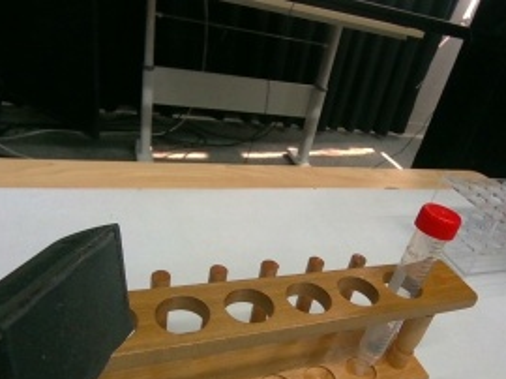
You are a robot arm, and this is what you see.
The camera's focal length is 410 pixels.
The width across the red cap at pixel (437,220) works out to 19 mm.
